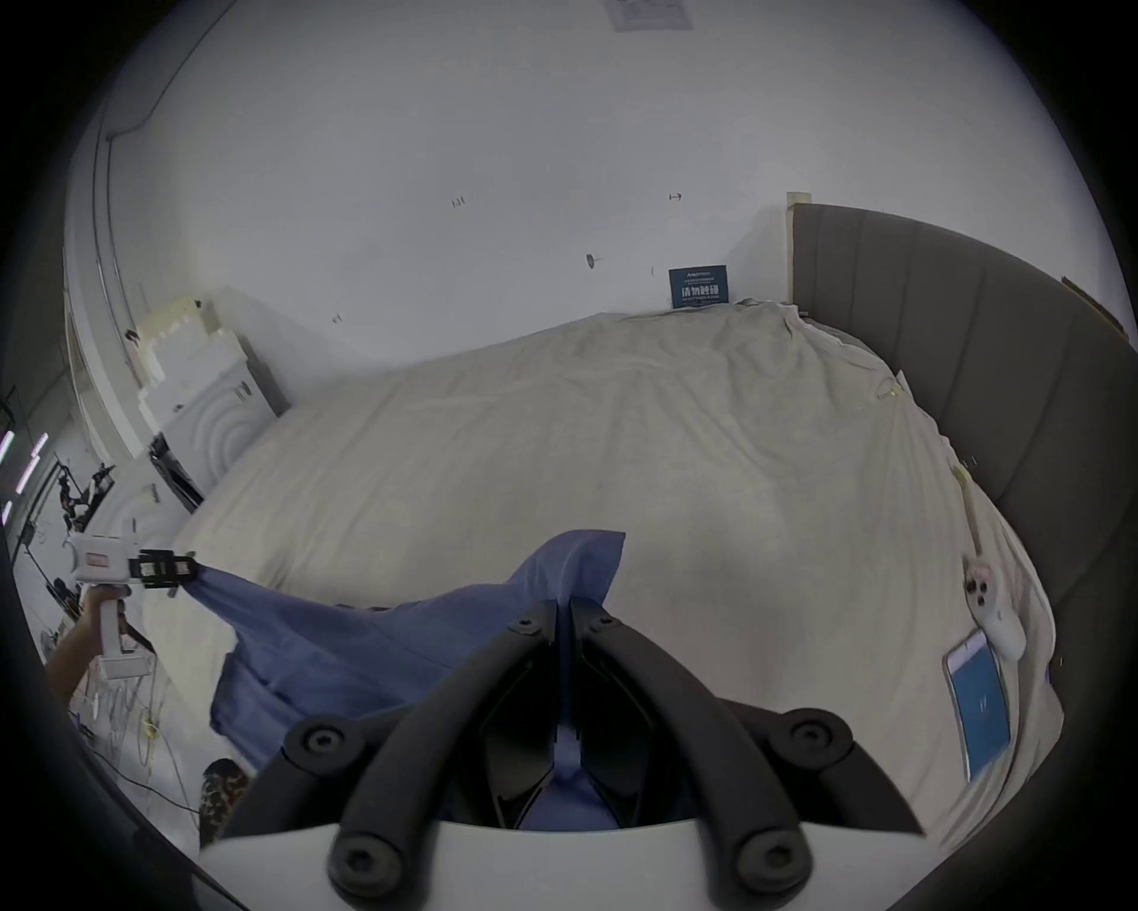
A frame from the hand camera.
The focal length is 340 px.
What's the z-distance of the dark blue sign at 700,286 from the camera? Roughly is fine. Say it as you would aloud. Eighty-eight centimetres.
